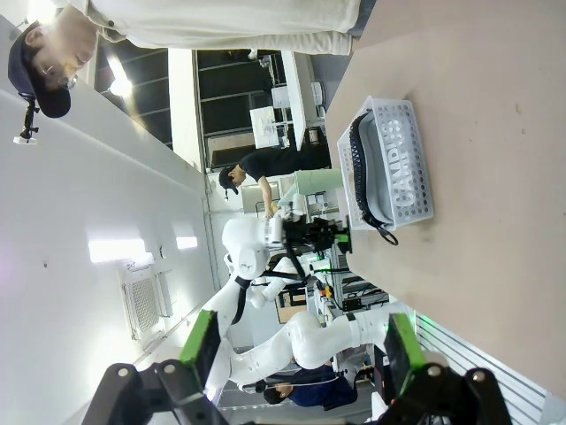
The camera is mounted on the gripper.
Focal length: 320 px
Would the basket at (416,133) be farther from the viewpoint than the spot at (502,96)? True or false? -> True
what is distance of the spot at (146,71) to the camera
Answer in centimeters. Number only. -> 506
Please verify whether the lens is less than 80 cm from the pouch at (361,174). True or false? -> True
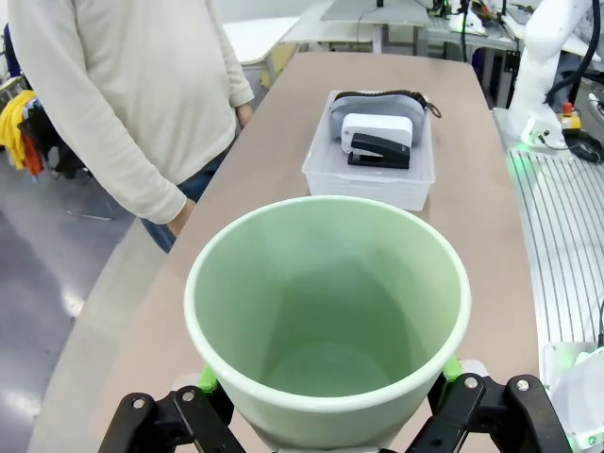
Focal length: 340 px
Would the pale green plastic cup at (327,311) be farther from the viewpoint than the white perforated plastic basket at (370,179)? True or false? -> False
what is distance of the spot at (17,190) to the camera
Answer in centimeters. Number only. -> 231
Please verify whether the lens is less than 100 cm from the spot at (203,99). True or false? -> True
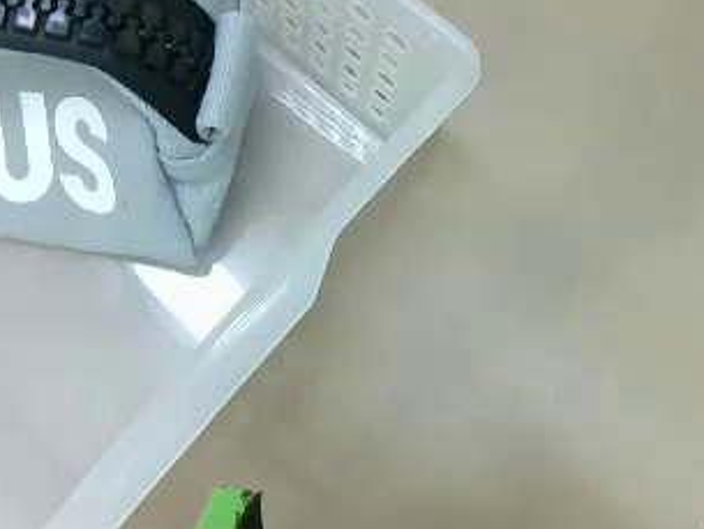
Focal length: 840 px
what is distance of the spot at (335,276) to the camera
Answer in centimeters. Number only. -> 25
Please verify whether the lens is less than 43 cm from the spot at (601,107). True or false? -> True
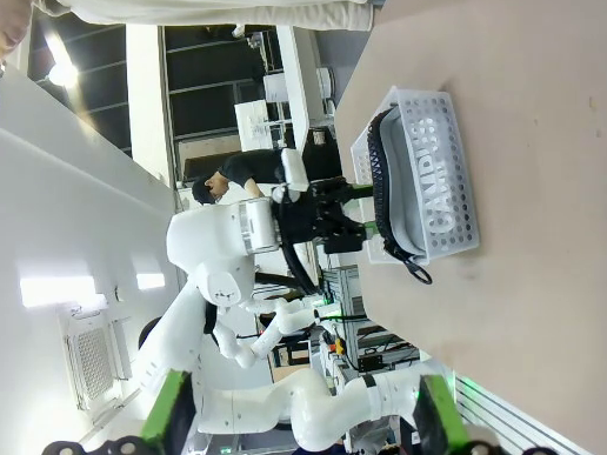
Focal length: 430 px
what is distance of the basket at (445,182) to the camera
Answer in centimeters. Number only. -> 50
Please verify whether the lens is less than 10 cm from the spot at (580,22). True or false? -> False
